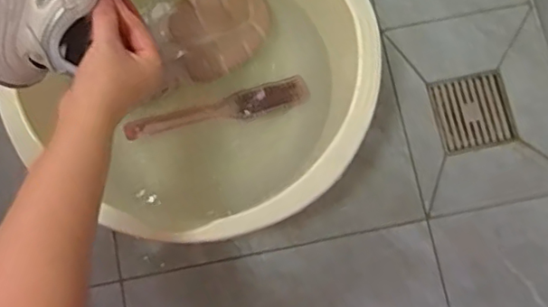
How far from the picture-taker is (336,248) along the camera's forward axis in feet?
2.42

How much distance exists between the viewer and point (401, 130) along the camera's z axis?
0.76m

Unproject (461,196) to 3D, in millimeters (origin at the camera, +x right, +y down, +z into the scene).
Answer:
(245, 56, 747)

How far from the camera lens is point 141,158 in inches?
28.79

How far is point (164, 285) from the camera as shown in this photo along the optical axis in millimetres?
733

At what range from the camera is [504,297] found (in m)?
0.72

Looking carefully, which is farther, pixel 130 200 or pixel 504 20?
pixel 504 20

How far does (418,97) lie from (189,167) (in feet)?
1.06

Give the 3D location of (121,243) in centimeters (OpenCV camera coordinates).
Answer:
(-19.6, 11.6, 73.6)

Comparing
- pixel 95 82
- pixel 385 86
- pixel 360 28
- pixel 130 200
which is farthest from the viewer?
pixel 385 86

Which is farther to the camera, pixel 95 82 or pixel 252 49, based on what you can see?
pixel 252 49

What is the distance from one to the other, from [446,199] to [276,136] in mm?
236

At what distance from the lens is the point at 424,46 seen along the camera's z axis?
787 millimetres

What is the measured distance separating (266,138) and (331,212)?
127 mm

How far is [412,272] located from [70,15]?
503 mm

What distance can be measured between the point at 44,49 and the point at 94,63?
0.185 ft

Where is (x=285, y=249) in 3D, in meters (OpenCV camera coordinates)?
(0.015, 0.124, 0.737)

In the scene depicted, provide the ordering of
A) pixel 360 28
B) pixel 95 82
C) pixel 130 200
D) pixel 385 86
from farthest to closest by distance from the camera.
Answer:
pixel 385 86
pixel 130 200
pixel 360 28
pixel 95 82

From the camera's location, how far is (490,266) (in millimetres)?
733

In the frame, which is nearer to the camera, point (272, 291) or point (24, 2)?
point (24, 2)

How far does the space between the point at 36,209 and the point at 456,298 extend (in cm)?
53.2

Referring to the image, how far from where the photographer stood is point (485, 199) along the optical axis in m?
0.75

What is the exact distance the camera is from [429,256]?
28.82 inches
